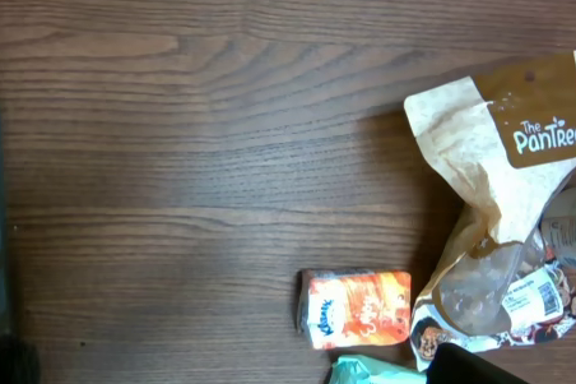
Operator: Give me the fingertip distance to the white barcode label at [532, 301].
Robot: 0.308 m
Operator: Give me the fingertip distance to the snack bag at [353, 301].
Robot: 0.215 m
Operator: Give me the fingertip distance to the tan Pantree pouch.
Robot: 0.243 m
